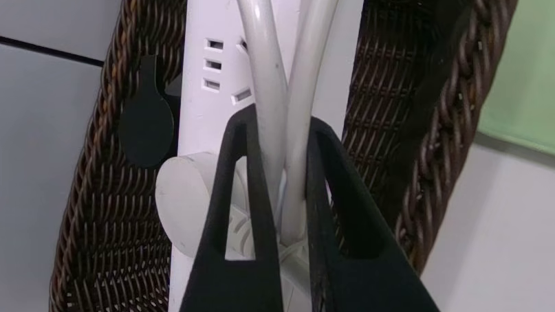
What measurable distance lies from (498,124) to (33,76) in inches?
10.10

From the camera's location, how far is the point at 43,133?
0.242 metres

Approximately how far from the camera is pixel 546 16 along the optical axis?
247 millimetres

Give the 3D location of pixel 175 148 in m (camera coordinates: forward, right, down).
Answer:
(0.181, -0.043, -0.003)

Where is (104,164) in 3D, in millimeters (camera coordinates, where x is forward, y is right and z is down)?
(268, -107, 5)

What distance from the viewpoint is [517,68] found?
253mm

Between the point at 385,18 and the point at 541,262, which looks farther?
the point at 385,18

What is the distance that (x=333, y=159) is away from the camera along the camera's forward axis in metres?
0.140

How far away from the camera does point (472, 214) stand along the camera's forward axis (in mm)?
266

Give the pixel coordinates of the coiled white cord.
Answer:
[267, 54]

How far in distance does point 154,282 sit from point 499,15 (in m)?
0.279

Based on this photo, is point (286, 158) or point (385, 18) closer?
point (286, 158)

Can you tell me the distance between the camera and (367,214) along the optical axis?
118 millimetres

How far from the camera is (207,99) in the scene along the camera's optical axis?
0.574ft

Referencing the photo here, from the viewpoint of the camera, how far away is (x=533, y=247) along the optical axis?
0.824 ft

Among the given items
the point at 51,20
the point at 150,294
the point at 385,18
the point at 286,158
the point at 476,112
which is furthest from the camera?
the point at 150,294

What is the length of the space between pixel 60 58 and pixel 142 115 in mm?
86

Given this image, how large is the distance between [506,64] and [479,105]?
0.340 ft
